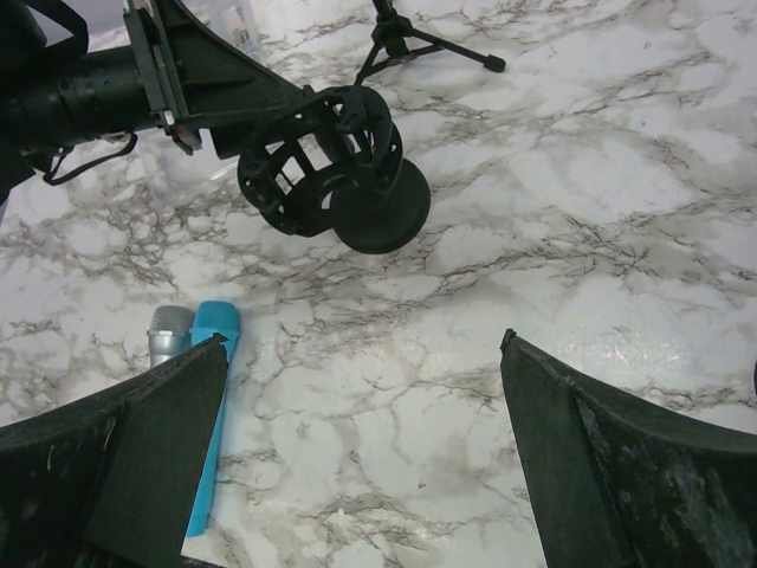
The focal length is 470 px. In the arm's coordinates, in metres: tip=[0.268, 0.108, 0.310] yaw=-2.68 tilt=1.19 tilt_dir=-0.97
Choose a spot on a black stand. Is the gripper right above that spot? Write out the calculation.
Black stand: at (393, 26)
Spot straight below the gripper: (484, 399)
Error right in the picture ≈ -0.053 m
Error up in the picture ≈ 0.365 m
Picture right, in the arm's axes = (cos(yaw), sin(yaw)) = (cos(-2.68), sin(-2.68)) = (-0.895, -0.445)
Picture up, in the arm's axes = (-sin(yaw), cos(yaw)) = (0.445, -0.895)
Move = error right × picture right + error up × picture up = -0.053 × (-0.895, -0.445) + 0.365 × (0.445, -0.895) = (0.210, -0.303) m
Target = tip + move = (0.268, 0.108) + (0.210, -0.303) = (0.478, -0.195) m
Length of the move = √(0.210² + (-0.303)²) = 0.369 m
Lined up (within 0.02 m)? 0.369 ≥ 0.02, so no
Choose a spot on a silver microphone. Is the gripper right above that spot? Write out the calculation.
Silver microphone: at (169, 334)
Spot straight below the gripper: (484, 399)
Error right in the picture ≈ -0.323 m
Error up in the picture ≈ 0.074 m
Picture right, in the arm's axes = (cos(yaw), sin(yaw)) = (cos(-2.68), sin(-2.68)) = (-0.895, -0.445)
Picture up, in the arm's axes = (-sin(yaw), cos(yaw)) = (0.445, -0.895)
Move = error right × picture right + error up × picture up = -0.323 × (-0.895, -0.445) + 0.074 × (0.445, -0.895) = (0.322, 0.078) m
Target = tip + move = (0.268, 0.108) + (0.322, 0.078) = (0.590, 0.186) m
Length of the move = √(0.322² + 0.078²) = 0.331 m
Lined up (within 0.02 m)? 0.331 ≥ 0.02, so no
